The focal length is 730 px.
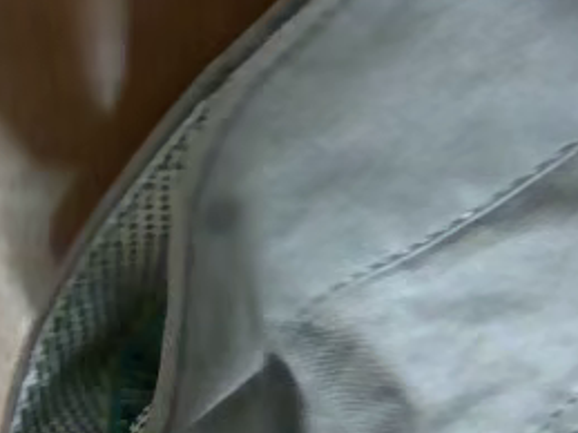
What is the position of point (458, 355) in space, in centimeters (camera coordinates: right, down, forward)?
(2.6, 2.3, 12.5)

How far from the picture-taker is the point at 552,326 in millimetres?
125

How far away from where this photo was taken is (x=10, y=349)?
11.3cm

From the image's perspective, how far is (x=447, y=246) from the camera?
0.367 ft

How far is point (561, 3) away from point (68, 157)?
0.064 metres

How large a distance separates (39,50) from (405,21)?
4.5 centimetres

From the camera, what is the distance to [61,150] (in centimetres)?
9.5

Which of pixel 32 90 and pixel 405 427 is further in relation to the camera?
pixel 405 427

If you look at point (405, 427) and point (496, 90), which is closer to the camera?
point (496, 90)

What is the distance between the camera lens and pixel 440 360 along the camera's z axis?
0.125 m

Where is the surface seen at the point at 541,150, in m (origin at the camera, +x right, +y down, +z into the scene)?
(0.033, -0.009, 0.107)

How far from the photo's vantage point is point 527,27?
0.317ft

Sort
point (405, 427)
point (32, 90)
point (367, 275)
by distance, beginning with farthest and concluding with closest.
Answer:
point (405, 427) > point (367, 275) > point (32, 90)

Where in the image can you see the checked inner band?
[101,351]

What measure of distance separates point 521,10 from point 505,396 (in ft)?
0.222

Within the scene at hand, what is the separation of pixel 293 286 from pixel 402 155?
25mm

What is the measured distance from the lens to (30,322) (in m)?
0.111

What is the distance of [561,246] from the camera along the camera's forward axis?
0.382 feet
